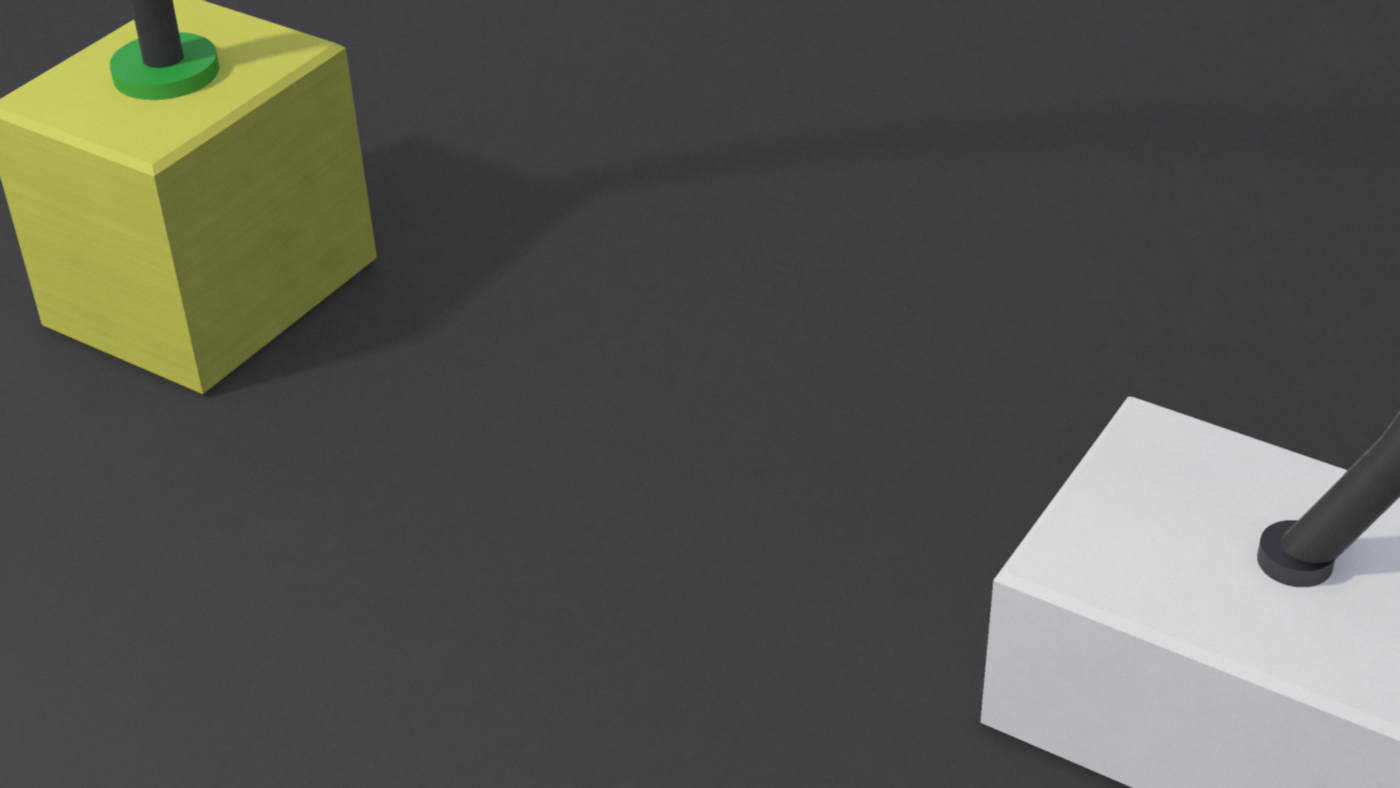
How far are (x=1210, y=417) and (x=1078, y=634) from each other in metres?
0.14

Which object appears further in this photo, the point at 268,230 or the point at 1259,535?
the point at 268,230

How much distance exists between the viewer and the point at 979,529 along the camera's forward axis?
54.4 cm

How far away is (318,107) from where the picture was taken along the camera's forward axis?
59.6 centimetres

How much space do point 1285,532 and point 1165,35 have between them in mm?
330

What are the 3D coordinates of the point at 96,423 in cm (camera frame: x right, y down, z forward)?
(-17.2, 0.8, 58.7)

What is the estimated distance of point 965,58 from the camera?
0.74m

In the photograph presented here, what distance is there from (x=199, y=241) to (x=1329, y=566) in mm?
312

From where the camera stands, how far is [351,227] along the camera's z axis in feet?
2.06

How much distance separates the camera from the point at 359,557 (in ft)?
1.78

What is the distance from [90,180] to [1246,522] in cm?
31.9

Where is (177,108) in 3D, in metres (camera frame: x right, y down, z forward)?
(-0.145, -0.079, 0.570)

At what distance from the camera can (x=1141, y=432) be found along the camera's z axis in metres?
0.49

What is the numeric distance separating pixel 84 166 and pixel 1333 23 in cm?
44.6

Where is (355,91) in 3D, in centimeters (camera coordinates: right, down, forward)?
(-12.2, -10.7, 72.8)

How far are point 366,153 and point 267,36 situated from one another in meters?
0.10

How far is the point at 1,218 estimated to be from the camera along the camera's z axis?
26.39 inches

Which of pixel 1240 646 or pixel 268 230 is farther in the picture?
pixel 268 230

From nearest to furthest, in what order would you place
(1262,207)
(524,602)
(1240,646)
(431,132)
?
(1240,646) < (524,602) < (1262,207) < (431,132)

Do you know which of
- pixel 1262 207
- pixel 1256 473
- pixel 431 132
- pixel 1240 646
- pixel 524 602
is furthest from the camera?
pixel 431 132

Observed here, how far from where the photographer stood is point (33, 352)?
2.014ft

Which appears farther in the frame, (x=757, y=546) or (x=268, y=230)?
(x=268, y=230)

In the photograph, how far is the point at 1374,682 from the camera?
0.43 m
